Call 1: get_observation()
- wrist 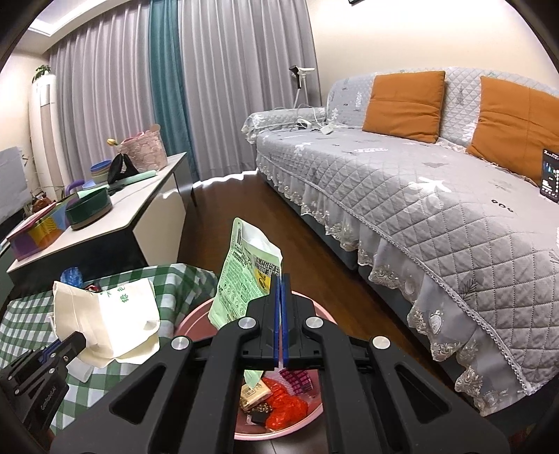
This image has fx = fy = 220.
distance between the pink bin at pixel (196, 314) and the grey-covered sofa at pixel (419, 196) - 44.0 cm
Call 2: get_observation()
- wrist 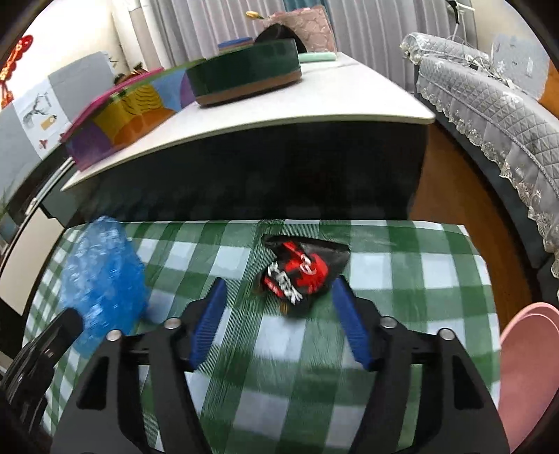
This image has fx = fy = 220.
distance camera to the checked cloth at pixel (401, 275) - 14.1 cm
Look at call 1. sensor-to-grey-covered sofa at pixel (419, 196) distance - 32.7 cm
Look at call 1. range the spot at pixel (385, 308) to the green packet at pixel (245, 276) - 58.1 cm
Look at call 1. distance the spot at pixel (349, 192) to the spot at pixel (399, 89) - 80.0 cm
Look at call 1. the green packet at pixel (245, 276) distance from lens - 15.4 cm
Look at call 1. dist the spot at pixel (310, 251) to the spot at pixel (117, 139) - 207.2 cm
